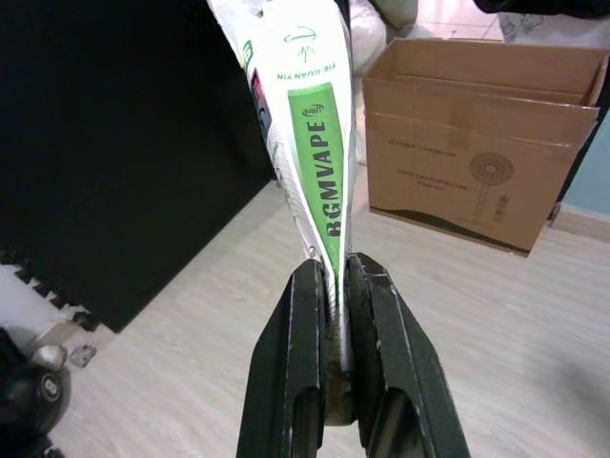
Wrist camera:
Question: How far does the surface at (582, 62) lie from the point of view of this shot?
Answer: About 76.5 cm.

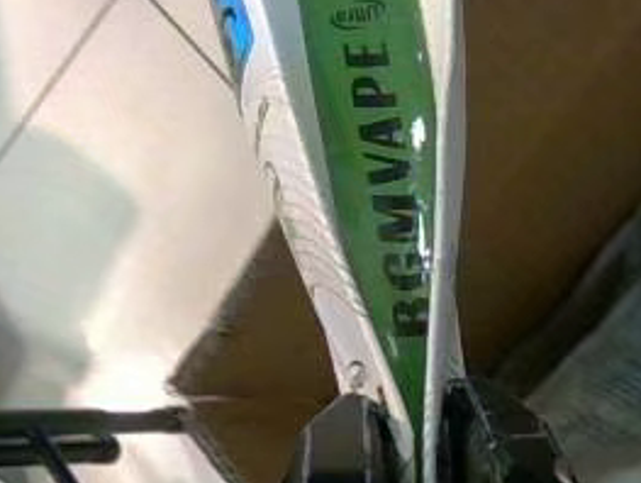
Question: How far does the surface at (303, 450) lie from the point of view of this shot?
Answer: About 8.8 cm.

